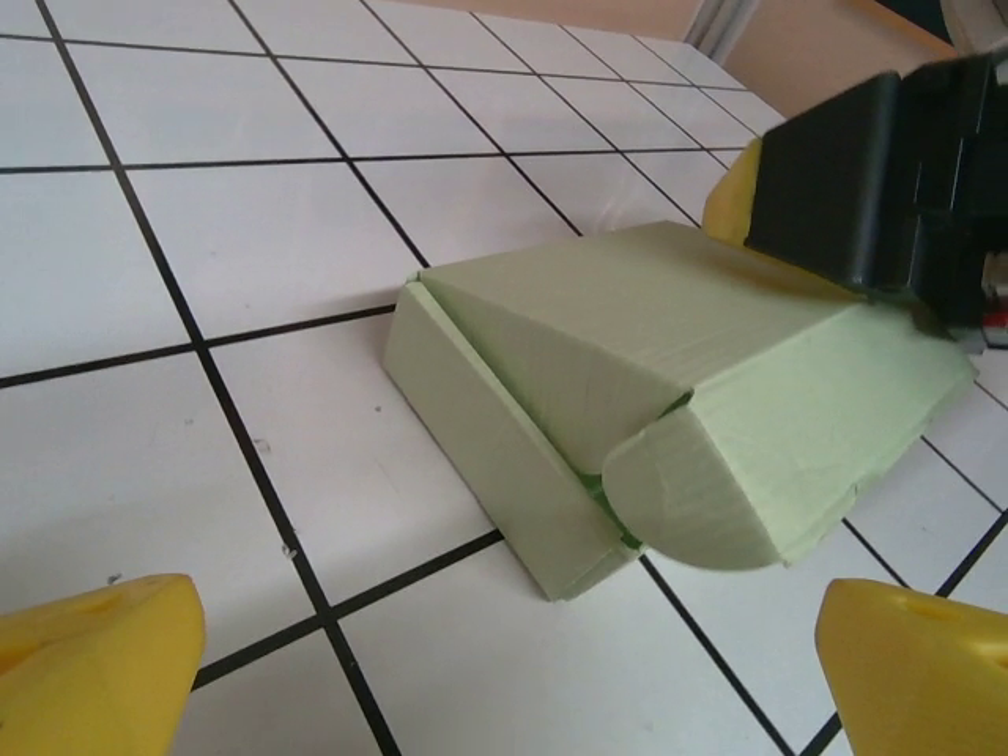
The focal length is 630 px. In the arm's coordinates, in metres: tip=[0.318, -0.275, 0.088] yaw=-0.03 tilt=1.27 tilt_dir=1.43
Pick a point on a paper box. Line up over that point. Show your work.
Paper box: at (655, 386)
Spot straight below the gripper: (394, 749)
Error right in the picture: about 0.034 m
Error up in the picture: about 0.056 m
Picture right, in the arm's axes = (cos(yaw), sin(yaw)) = (cos(-0.03), sin(-0.03)) = (1.000, -0.030)
Picture up, in the arm's axes = (-sin(yaw), cos(yaw)) = (0.030, 1.000)
Move = error right * picture right + error up * picture up = 0.034 * (1.000, -0.030) + 0.056 * (0.030, 1.000) = (0.036, 0.055) m
New position = tip + move = (0.318, -0.275) + (0.036, 0.055) = (0.354, -0.220) m
Distance to move = sqrt(0.036^2 + 0.055^2) = 0.066 m
Lined up before the move (within 0.02 m)? 0.066 >= 0.02, so no
